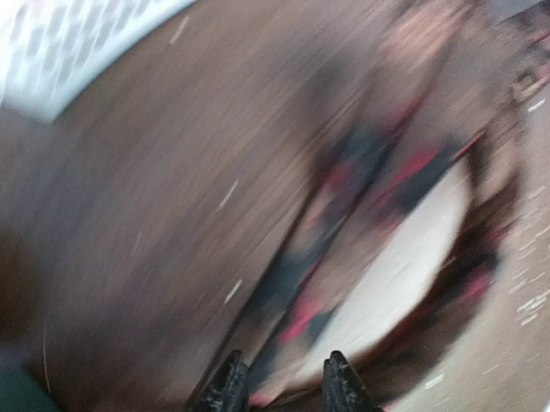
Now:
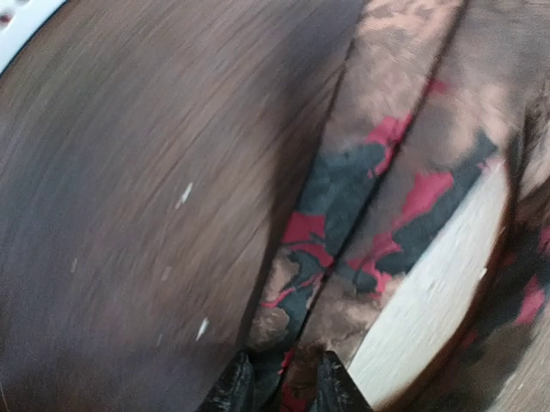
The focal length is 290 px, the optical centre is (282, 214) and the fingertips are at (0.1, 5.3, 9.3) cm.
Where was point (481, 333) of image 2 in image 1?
[436, 306]
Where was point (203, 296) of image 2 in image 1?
[235, 268]
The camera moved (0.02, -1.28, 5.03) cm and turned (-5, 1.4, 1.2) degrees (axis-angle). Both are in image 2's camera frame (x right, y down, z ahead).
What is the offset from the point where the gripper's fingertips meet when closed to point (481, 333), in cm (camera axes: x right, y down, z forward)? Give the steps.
Same point in image 1: (436, 306)
Lens distortion: too large to triangulate
Depth by eye ≈ 9.3 cm
Right of the camera ≈ 8.2 cm
Down from the camera ≈ 4.9 cm
Offset = (right, down, depth) - fingertips = (8.2, 4.9, 9.3) - (0.1, 5.3, 9.3) = (8.1, -0.4, 0.0) cm
Between the fingers? no
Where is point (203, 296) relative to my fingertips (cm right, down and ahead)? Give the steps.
Same point in image 1: (235, 268)
Lens distortion: small
Corrected for the turn = (235, 268) rotated by (5, -1.4, -1.2) degrees = (229, 243)
Shift in y = 243 - 296 = -53 px
Pixels from centre = 243 - 214 = 29 px
Depth = (focal length × move down - pixels from centre × move ahead) / shift = (290 × (-1.28) - 29 × 5.03) / (-53) = (-371.2 - 145.87) / (-53) = -517.07 / (-53) = 9.8 cm
Right of the camera ≈ -2.8 cm
Down from the camera ≈ 2.9 cm
Offset = (right, down, depth) - fingertips = (-2.8, 2.9, 9.8) - (0.1, 5.3, 9.3) = (-2.9, -2.4, 0.5) cm
Between the fingers? no
